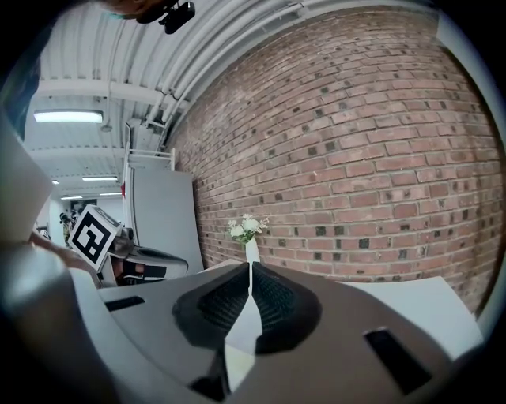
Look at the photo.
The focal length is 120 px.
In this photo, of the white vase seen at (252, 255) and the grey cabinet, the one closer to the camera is the white vase.
